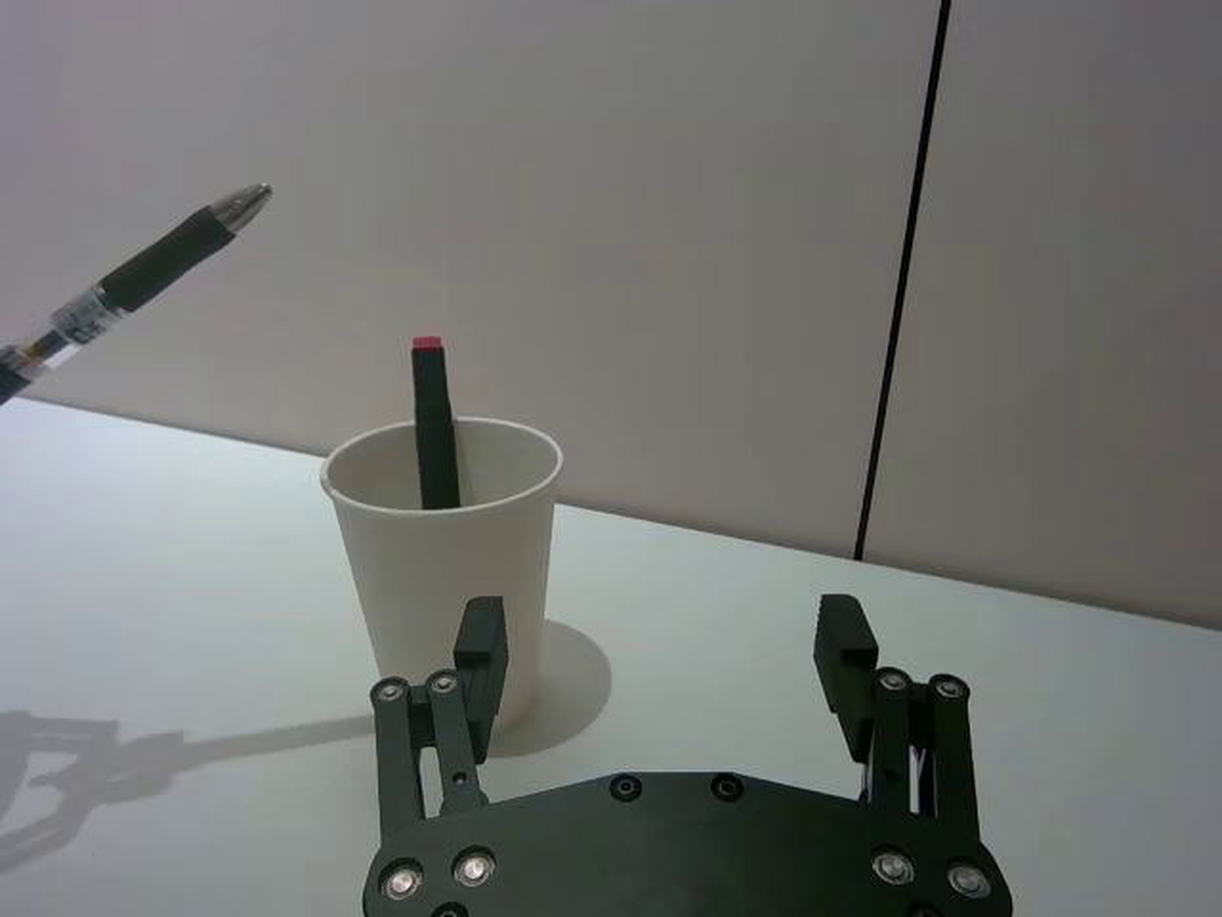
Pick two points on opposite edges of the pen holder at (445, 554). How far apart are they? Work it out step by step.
Actual size: about 7.1 cm
Edges: (349, 559), (546, 580)
Size in pixels = sqrt((546 - 349)^2 + (580 - 559)^2) = 198 px
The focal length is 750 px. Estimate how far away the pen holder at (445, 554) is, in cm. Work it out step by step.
Distance = focal length * actual size / size in pixels = 750 * 7.1 / 198 = 26.9 cm
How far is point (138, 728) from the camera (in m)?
0.303
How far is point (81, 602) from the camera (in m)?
0.385
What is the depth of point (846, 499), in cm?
43.3
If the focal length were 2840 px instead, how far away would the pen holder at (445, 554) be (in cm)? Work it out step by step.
Distance = focal length * actual size / size in pixels = 2840 * 7.1 / 198 = 101.8 cm
